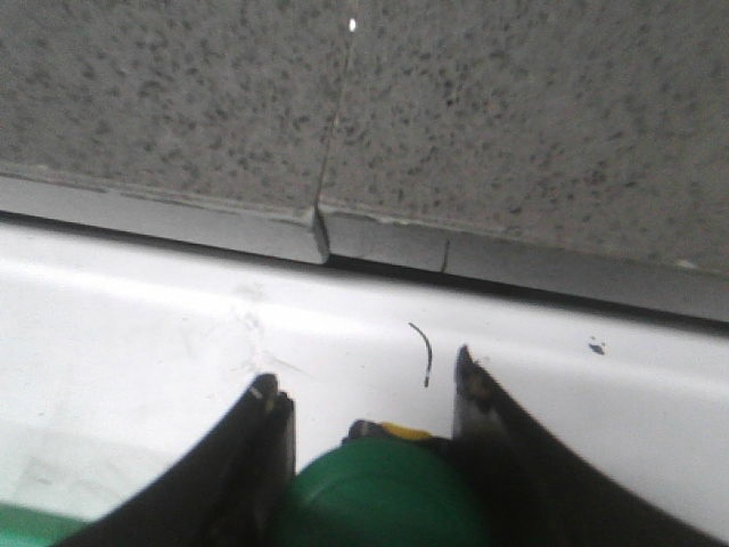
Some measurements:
If I'm looking through this camera, how far away is the green cap at (382, 501)? Answer: 0.088 m, roughly.
What depth does the camera see pixel (475, 138) at? Answer: Its depth is about 0.156 m.
Tell which is farther away: pixel (515, 129) or pixel (335, 381). Answer: The farther one is pixel (335, 381).
